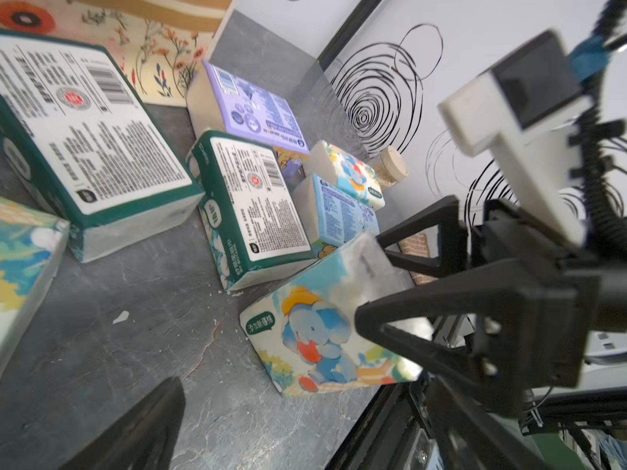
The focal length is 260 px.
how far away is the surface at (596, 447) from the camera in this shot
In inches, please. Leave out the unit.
25.2
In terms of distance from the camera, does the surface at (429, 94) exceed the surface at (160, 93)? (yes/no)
yes
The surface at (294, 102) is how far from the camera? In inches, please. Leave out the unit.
21.5
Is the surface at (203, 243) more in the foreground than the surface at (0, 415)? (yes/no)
no
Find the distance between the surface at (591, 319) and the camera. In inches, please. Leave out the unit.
4.4
